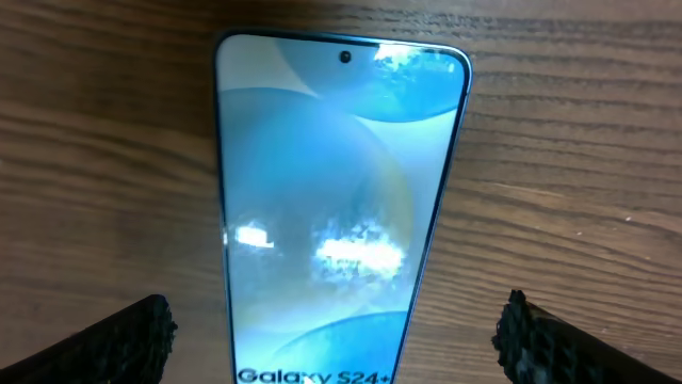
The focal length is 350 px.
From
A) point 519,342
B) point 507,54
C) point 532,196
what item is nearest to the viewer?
point 519,342

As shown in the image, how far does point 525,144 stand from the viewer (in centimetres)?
12.3

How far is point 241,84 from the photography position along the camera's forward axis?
3.93 inches

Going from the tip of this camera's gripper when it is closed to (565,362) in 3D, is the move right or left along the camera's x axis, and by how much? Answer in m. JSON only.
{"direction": "right", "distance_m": 0.048}

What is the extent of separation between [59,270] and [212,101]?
9.9 centimetres

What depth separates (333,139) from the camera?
10.8 cm

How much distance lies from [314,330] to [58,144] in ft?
0.383

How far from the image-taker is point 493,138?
0.122 metres

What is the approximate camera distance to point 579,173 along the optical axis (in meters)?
0.129

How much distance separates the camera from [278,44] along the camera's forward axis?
9.5cm

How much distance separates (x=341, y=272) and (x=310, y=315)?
0.025 metres

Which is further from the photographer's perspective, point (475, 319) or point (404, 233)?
point (475, 319)

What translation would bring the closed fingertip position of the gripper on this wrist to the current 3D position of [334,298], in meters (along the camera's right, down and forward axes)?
(-0.002, 0.008, 0.043)

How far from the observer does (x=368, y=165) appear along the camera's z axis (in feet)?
0.369

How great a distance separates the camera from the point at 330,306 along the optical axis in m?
0.140

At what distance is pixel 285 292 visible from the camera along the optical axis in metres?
0.136

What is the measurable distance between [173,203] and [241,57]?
6.3cm

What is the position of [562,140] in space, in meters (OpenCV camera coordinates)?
(0.079, -0.019, 0.123)

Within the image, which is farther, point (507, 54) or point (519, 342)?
point (507, 54)

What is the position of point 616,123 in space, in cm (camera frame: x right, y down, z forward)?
(9.7, -2.5, 12.1)

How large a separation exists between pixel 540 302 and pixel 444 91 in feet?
0.376

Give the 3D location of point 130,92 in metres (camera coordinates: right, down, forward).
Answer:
(-0.068, -0.032, 0.110)

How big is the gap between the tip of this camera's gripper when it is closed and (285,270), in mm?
42

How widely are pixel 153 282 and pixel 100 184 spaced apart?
0.046 meters

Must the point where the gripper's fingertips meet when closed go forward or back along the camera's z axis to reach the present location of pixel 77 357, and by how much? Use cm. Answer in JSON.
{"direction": "back", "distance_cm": 3.2}

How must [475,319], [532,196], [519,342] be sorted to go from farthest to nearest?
1. [475,319]
2. [532,196]
3. [519,342]
